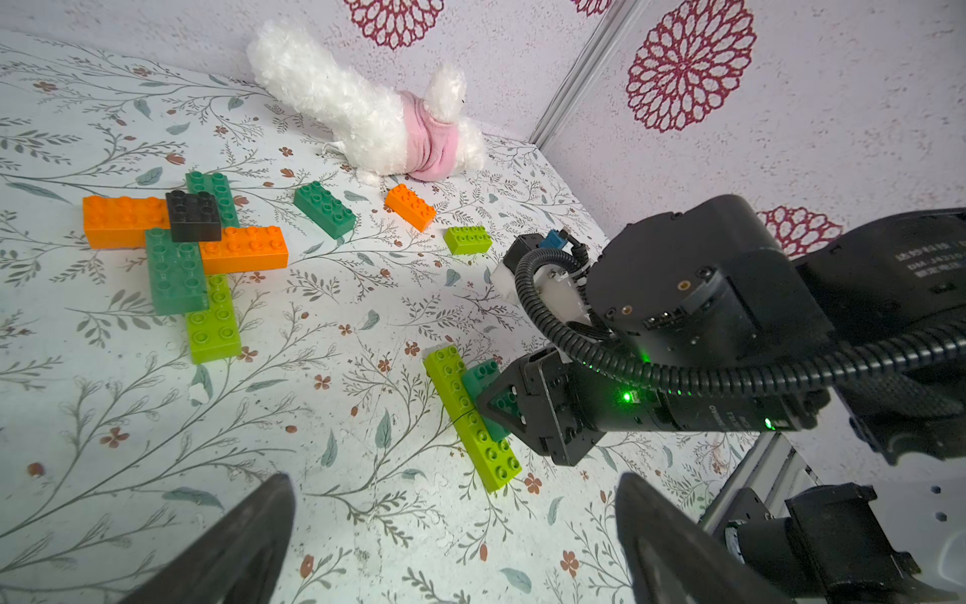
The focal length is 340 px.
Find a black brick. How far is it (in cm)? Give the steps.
Location: (191, 215)
Edges: (192, 193), (195, 242)
Size in pixels = √((195 − 192)² + (242 − 193)²) = 49 px
Physical size ≈ 3.7 cm
Distance = focal length × physical size ÷ size in pixels = 340 × 3.7 ÷ 49 = 25.7 cm
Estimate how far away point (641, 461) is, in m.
0.402
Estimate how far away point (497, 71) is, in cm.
68.2
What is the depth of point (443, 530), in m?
0.269
